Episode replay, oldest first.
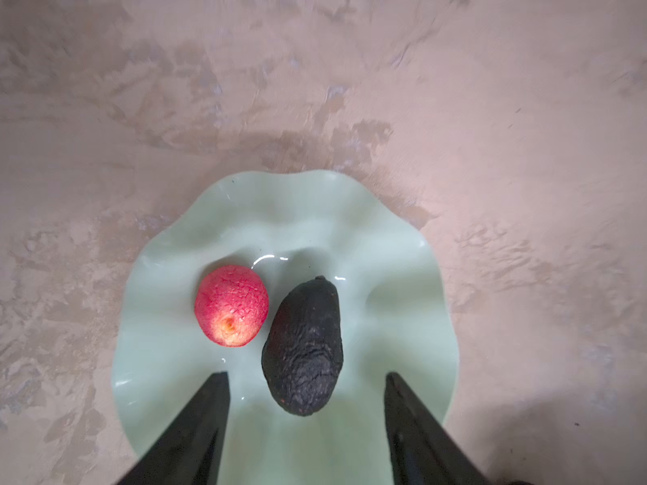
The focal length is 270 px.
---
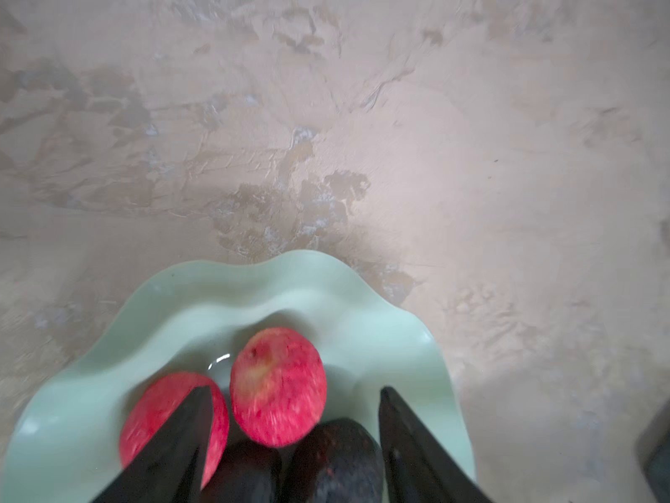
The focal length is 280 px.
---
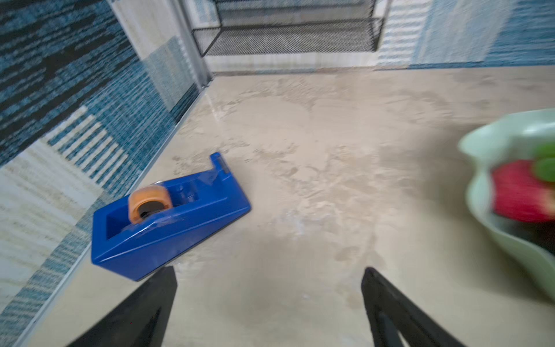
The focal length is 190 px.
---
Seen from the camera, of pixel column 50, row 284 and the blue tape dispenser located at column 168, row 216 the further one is pixel column 50, row 284.
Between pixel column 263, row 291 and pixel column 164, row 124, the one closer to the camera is pixel column 263, row 291.
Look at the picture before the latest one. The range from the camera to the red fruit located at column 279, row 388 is 14.2 cm.
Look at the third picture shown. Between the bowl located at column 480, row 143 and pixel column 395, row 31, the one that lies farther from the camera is pixel column 395, row 31.
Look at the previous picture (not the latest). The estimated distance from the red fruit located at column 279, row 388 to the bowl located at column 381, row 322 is 6.5 cm.
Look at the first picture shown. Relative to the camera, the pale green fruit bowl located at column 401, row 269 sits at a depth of 21.0 cm.
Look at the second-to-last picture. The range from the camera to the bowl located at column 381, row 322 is 16.6 cm.
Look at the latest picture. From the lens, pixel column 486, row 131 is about 20.0 cm away.
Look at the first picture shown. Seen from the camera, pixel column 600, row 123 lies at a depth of 29.4 cm.
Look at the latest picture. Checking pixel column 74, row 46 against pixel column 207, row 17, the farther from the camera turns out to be pixel column 207, row 17.
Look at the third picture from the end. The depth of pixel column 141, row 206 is 22.8 cm.
